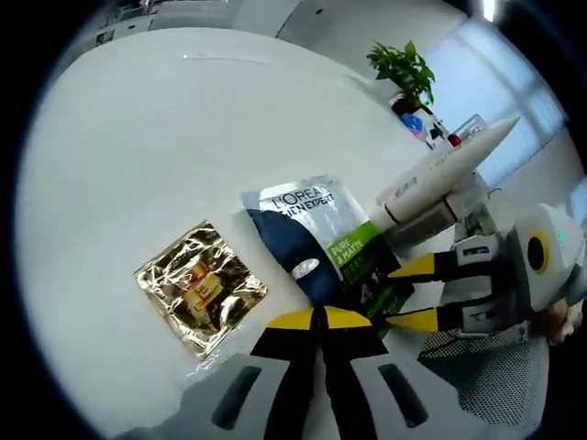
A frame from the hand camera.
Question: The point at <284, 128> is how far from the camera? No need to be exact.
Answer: 21 cm, roughly.

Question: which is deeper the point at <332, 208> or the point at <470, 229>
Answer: My answer is the point at <470, 229>.

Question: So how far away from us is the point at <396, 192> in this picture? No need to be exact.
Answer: I'd estimate 17 cm.

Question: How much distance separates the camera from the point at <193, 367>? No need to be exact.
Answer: Roughly 7 cm.

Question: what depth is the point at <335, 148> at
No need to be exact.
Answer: 25 cm or so.

